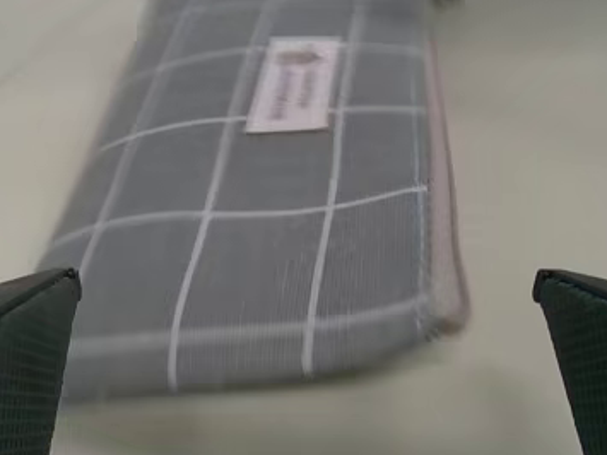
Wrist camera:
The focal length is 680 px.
Q1. Find the distance between the spot at (377, 122) and the spot at (583, 363).
[a] 26.2 cm [b] 12.4 cm
A1. [b] 12.4 cm

Q2. Give an estimate of the distance between the spot at (356, 224) and the spot at (188, 242).
[a] 4.5 cm [b] 2.6 cm [c] 1.6 cm [d] 0.9 cm
A2. [a] 4.5 cm

Q3. Check if the spot at (221, 454) is closer to camera than the spot at (356, 224).
[a] No [b] Yes
A3. [b] Yes

